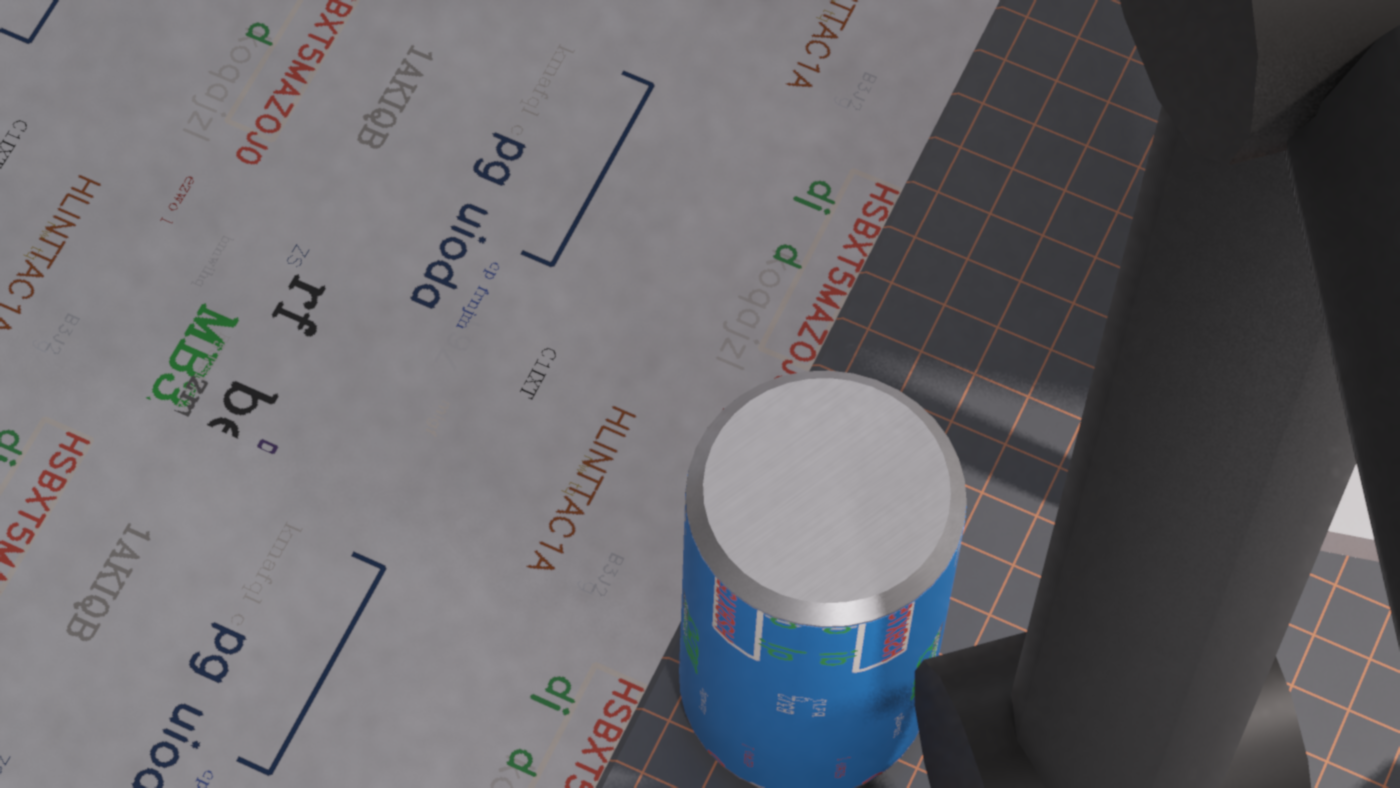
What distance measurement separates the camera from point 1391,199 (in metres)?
0.493

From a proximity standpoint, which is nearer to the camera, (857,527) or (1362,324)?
(1362,324)

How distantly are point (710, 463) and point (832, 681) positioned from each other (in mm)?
63

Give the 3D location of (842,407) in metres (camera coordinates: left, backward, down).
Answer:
(-0.034, -0.893, 0.003)

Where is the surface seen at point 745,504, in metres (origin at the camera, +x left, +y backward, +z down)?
(-0.011, -0.881, 0.026)

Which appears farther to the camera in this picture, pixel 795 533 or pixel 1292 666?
pixel 1292 666

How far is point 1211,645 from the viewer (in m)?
0.708

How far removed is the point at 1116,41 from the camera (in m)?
1.082

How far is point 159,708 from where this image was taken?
67.62 inches

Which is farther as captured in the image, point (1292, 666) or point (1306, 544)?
point (1292, 666)

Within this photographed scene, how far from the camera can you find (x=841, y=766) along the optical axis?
957 mm

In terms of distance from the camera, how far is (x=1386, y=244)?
0.494 metres

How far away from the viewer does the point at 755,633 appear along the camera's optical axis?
0.887 metres

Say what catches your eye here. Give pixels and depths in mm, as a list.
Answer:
- can (815, 577): 873 mm

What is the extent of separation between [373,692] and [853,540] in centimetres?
87.1

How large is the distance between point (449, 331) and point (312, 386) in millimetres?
71

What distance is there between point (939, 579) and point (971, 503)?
0.451ft

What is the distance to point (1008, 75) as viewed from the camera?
3.530 ft
